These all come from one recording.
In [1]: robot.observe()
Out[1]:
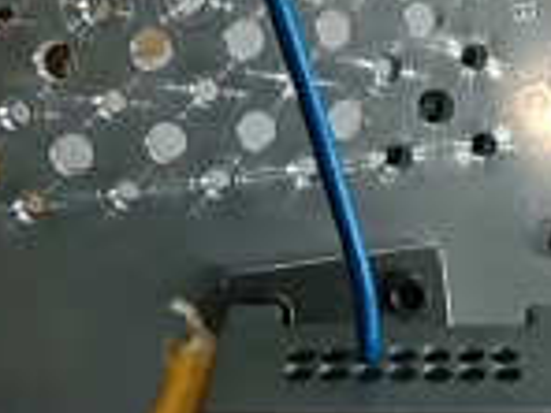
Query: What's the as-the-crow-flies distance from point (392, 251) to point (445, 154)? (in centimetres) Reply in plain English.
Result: Around 2.5 centimeters.
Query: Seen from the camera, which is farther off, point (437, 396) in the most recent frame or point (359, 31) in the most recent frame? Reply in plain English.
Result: It's point (359, 31) in the most recent frame.
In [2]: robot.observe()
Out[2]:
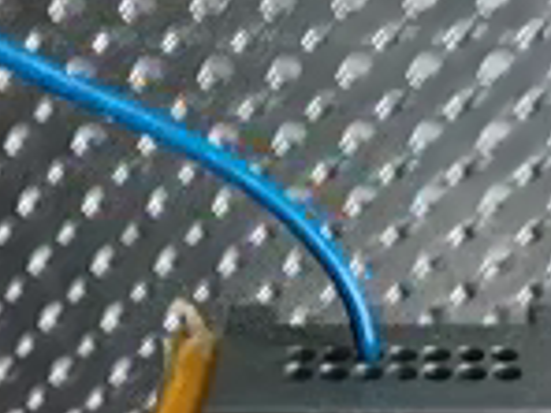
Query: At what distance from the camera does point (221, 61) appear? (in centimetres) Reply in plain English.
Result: The depth is 32.1 centimeters.
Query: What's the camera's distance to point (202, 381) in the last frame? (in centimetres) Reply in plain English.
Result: Looks like 13.6 centimeters.
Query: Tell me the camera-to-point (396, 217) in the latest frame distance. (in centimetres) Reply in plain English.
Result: That's 33.0 centimeters.
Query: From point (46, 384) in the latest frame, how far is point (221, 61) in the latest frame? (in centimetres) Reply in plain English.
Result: Roughly 12.8 centimeters.
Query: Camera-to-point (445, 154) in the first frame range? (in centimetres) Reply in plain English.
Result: It's 25.0 centimeters away.
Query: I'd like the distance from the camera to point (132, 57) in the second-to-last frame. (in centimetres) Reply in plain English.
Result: Close to 24.5 centimeters.
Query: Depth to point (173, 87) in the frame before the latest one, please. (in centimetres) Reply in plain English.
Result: The camera is 24.6 centimeters from point (173, 87) in the frame before the latest one.
